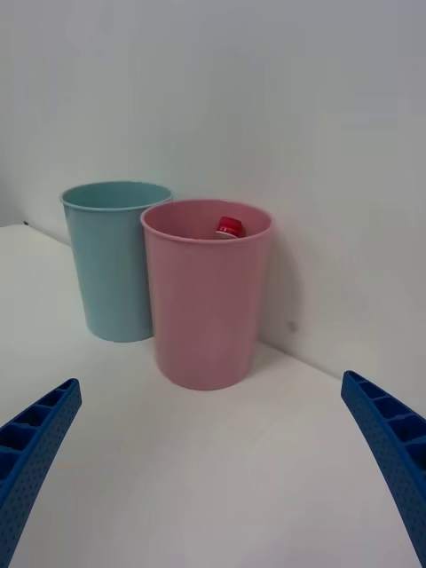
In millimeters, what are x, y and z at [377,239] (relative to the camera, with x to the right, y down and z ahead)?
(196, -56, 405)

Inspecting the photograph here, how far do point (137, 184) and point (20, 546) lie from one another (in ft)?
1.609

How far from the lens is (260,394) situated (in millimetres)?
470

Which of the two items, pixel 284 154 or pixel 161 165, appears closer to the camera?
pixel 284 154

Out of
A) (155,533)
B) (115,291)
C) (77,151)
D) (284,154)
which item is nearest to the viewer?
(155,533)

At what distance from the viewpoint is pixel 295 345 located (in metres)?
0.534

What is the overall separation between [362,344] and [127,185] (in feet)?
1.440

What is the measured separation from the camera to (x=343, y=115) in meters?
0.381

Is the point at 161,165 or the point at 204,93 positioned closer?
the point at 204,93

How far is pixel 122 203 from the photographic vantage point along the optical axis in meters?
0.592

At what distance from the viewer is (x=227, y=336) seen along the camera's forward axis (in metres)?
0.438

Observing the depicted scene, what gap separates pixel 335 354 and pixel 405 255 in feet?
0.567

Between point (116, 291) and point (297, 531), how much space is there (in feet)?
1.191

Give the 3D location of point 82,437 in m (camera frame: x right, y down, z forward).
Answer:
(-0.147, 0.176, 0.404)

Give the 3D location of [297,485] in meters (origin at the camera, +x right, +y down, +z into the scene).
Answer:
(0.092, 0.208, 0.362)

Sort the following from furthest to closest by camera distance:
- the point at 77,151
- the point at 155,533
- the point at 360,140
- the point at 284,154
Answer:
the point at 77,151, the point at 284,154, the point at 360,140, the point at 155,533

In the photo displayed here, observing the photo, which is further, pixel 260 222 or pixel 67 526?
pixel 260 222

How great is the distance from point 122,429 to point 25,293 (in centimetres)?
40.2

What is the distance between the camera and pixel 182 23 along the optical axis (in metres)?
0.461

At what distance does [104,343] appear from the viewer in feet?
1.814

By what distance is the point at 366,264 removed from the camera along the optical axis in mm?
424

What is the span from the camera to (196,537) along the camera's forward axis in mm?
317

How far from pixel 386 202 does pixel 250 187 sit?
17.7 cm
